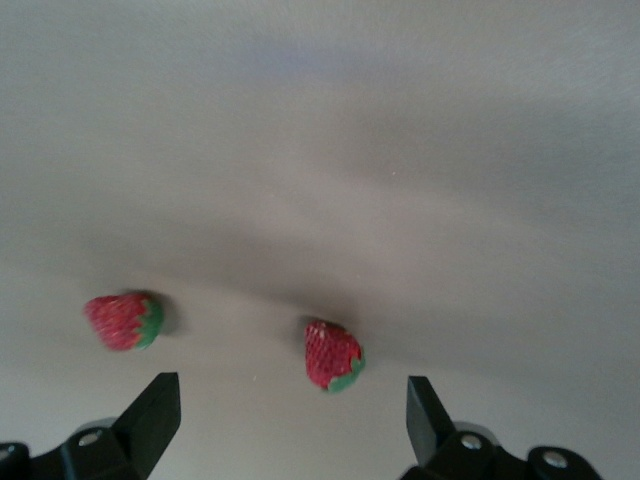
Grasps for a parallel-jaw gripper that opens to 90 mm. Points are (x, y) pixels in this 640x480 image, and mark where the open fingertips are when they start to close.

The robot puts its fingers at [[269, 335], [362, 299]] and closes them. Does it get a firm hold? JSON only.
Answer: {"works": false, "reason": "misses"}

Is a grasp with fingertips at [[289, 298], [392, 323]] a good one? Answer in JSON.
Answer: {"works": false, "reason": "misses"}

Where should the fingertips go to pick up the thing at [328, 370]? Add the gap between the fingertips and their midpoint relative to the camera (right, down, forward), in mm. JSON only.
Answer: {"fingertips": [[286, 338], [385, 355]], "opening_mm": 55, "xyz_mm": [7, 58, 214]}

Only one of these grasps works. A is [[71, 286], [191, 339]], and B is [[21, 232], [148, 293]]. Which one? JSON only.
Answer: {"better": "A", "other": "finger_hits_object"}

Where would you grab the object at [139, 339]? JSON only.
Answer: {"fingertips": [[128, 352], [139, 258]]}

